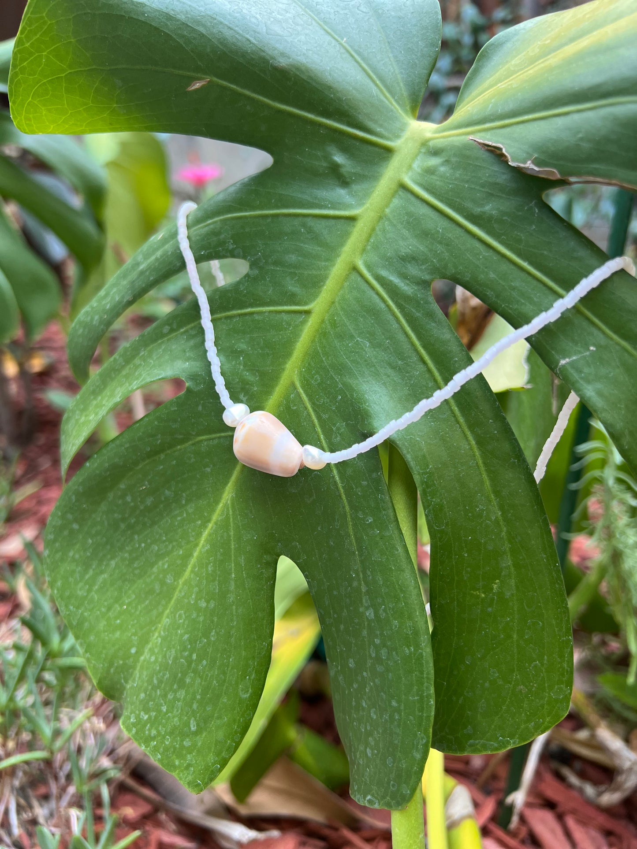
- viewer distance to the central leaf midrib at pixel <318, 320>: 18.6 cm
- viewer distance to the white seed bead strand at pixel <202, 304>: 19.1 cm
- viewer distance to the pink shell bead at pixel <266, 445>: 17.3 cm
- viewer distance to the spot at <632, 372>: 16.3 cm
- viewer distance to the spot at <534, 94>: 16.5 cm
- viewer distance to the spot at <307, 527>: 18.4 cm
